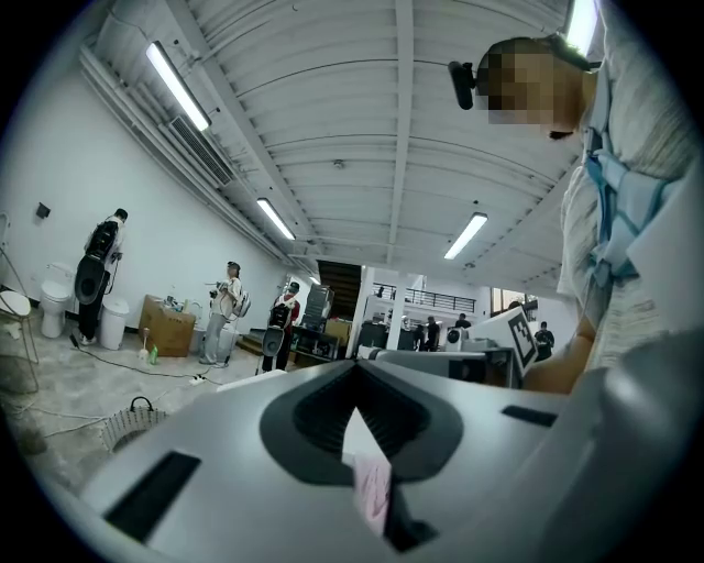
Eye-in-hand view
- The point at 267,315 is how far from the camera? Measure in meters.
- about 4.880 m
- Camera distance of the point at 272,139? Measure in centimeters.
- about 154.6 cm
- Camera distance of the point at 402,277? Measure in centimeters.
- about 402.6 cm
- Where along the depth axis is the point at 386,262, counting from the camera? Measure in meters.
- about 3.947 m
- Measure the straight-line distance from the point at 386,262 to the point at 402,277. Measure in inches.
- about 21.8 in
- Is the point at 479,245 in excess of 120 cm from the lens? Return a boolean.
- true
